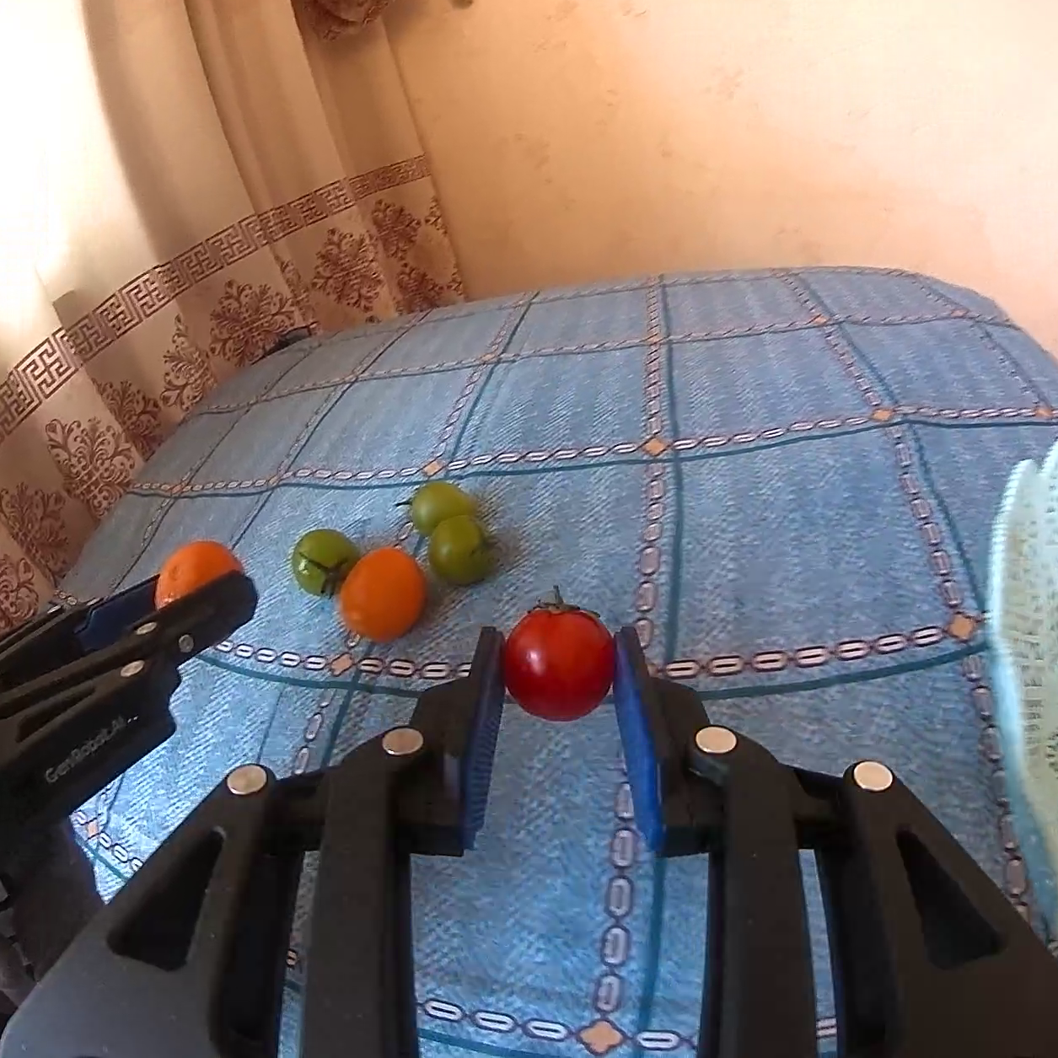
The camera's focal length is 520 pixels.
From this photo, how wide is the small red tomato @ 557,652 in m? Number only.
0.026
